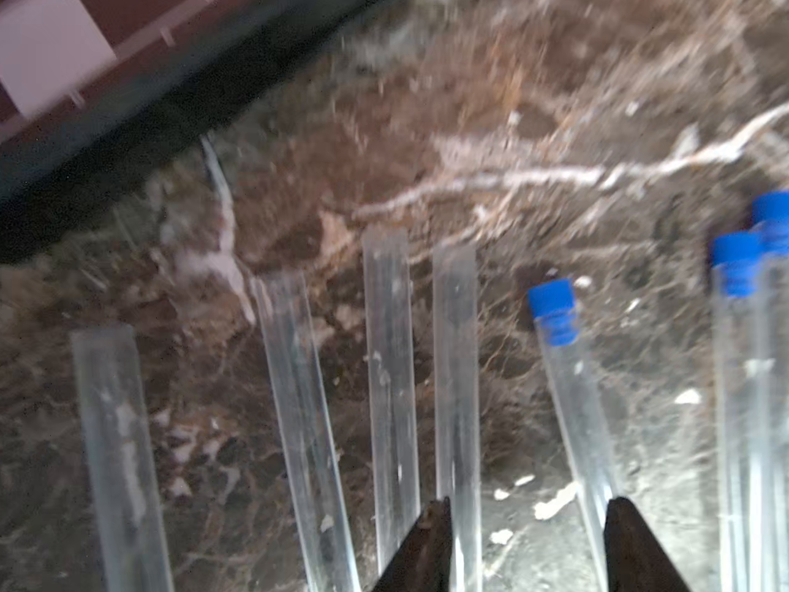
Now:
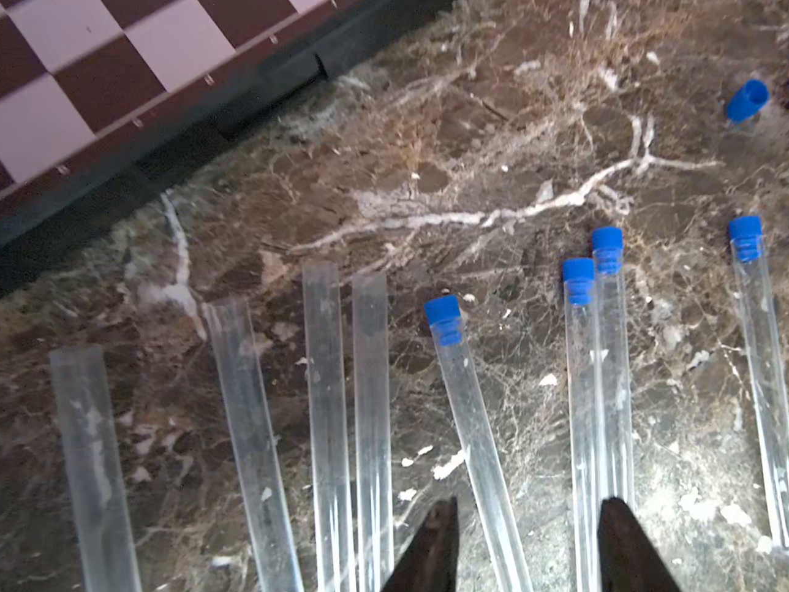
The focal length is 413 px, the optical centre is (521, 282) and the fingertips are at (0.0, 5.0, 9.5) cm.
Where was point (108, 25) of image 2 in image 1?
out of view
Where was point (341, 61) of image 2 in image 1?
out of view
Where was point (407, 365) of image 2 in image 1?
[502, 368]
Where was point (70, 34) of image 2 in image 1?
out of view
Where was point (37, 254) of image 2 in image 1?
[58, 209]
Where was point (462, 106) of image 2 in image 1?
[576, 24]
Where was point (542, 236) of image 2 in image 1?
[681, 202]
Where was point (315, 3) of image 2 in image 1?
out of view
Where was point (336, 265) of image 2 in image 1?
[410, 234]
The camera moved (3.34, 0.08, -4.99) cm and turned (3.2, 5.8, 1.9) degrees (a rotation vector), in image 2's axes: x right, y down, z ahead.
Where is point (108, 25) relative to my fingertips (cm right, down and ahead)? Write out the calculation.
In image 1: out of view, so can't triangulate
Estimated depth ≈ 17.4 cm
Right of the camera ≈ -17.5 cm
Down from the camera ≈ -10.2 cm
Offset = (right, down, depth) − fingertips = (-17.5, -10.2, 17.4) − (0.0, 5.0, 9.5) = (-17.5, -15.2, 7.9) cm
Between the fingers? no
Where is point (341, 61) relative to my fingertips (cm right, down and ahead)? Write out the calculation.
In image 1: out of view, so can't triangulate
Estimated depth ≈ 20.5 cm
Right of the camera ≈ -8.9 cm
Down from the camera ≈ -10.3 cm
Offset = (right, down, depth) − fingertips = (-8.9, -10.3, 20.5) − (0.0, 5.0, 9.5) = (-8.9, -15.3, 11.0) cm
Between the fingers? no
